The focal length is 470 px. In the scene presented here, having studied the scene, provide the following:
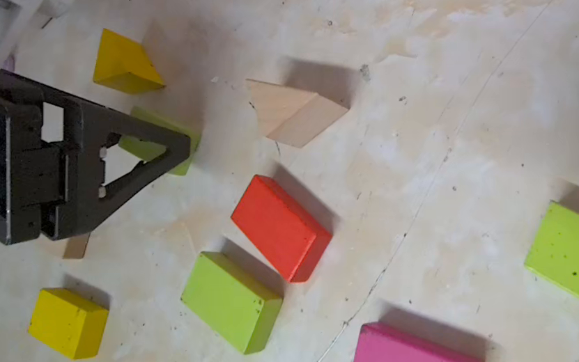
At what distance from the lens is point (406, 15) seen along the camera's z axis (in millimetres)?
261

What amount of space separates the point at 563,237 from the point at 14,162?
259mm

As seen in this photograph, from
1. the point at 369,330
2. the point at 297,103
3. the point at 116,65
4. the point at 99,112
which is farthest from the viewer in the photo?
the point at 116,65

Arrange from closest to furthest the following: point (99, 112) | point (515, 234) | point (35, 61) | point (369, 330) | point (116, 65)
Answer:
point (515, 234)
point (369, 330)
point (99, 112)
point (116, 65)
point (35, 61)

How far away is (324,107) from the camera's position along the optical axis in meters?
0.268

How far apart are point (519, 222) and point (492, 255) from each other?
20 mm

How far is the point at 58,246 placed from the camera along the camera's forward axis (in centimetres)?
41.7

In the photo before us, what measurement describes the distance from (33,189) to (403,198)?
183mm

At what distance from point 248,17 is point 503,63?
0.639 feet

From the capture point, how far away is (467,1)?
0.773 feet

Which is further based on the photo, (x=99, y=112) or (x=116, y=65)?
(x=116, y=65)

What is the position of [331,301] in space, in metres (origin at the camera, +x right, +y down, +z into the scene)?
(0.025, 0.061, 0.266)

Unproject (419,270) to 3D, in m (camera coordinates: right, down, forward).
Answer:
(0.066, 0.043, 0.232)

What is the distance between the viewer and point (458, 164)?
0.741 ft

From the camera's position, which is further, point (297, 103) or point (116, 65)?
point (116, 65)

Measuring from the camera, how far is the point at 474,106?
0.224 metres

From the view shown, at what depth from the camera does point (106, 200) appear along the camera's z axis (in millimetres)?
307

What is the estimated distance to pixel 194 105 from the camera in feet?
1.213

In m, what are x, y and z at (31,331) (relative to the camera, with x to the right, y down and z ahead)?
(-0.170, 0.097, 0.413)

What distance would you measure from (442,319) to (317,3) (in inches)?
7.90

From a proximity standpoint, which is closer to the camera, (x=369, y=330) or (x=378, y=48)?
(x=369, y=330)

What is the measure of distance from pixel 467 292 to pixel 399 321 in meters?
0.039

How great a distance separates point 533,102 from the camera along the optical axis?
0.203 meters
